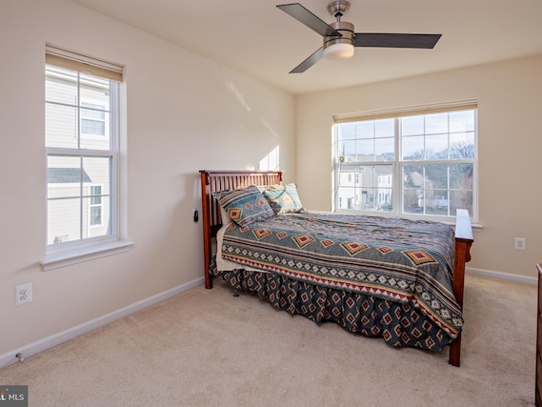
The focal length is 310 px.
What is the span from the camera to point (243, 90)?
3777 mm

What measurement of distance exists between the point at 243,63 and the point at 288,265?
2250 mm

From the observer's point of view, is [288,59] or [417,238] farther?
[288,59]

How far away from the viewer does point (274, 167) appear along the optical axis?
4.45m

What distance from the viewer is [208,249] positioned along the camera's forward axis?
3.12 meters

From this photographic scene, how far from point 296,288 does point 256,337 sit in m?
0.50

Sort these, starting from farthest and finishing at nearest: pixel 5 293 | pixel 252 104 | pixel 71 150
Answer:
pixel 252 104
pixel 71 150
pixel 5 293

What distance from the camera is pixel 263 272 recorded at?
8.92 feet

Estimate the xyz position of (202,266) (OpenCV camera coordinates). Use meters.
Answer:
(-0.72, 0.66, 3.28)

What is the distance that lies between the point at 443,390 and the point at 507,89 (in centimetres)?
323

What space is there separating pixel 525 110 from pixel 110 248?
422cm

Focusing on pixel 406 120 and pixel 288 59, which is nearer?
pixel 288 59

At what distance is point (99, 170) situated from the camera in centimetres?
249

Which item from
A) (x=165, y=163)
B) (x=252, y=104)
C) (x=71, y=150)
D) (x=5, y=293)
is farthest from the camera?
(x=252, y=104)

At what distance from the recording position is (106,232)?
2571mm

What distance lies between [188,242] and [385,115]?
9.82 ft

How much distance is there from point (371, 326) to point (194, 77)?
2733 millimetres

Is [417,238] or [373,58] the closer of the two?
[417,238]

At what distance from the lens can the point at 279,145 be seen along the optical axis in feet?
14.8

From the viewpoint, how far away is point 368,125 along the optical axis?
4418 mm

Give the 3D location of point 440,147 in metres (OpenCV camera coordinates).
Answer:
(2.09, -0.69, 3.91)

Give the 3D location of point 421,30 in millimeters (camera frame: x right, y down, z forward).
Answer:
(1258, -1443, 2649)

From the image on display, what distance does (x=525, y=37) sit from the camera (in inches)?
111
